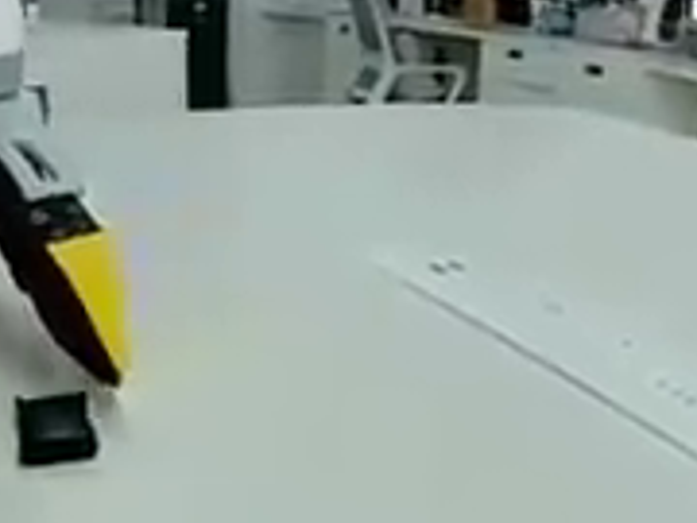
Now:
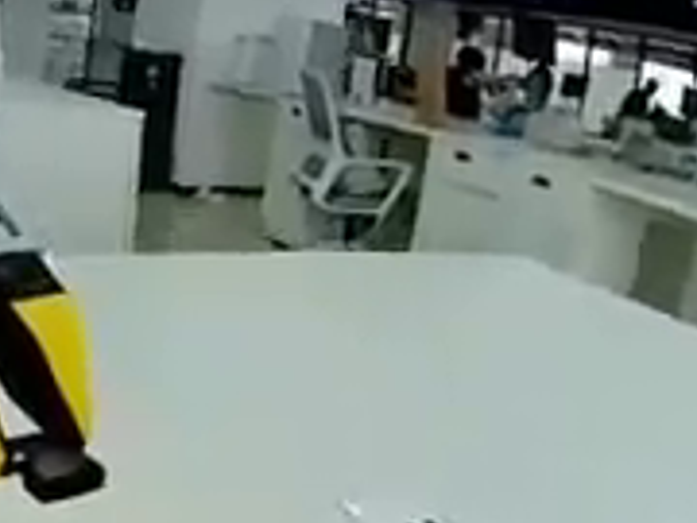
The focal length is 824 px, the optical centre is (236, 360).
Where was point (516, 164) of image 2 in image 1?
[569, 56]
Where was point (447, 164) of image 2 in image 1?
[500, 63]
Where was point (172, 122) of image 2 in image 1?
[223, 53]
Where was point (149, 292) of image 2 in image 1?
[172, 135]
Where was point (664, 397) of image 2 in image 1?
out of view
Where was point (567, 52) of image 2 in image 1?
out of view
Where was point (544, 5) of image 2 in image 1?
out of view
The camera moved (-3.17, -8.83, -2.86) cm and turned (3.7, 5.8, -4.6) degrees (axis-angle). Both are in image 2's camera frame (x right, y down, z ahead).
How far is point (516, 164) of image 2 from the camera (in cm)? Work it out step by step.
Match in image 1: (569, 56)
Lens distortion: too large to triangulate
Depth by eye: about 264.5 cm
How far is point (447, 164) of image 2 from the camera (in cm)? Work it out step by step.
Match in image 1: (500, 63)
Lens distortion: too large to triangulate
Depth by eye: about 292.5 cm
